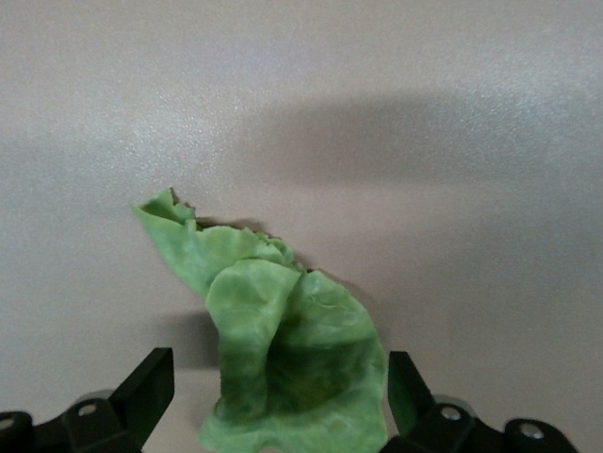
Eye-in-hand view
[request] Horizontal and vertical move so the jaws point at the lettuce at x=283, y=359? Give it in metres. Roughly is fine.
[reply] 0.00 m right and 0.01 m up in the end effector's frame.
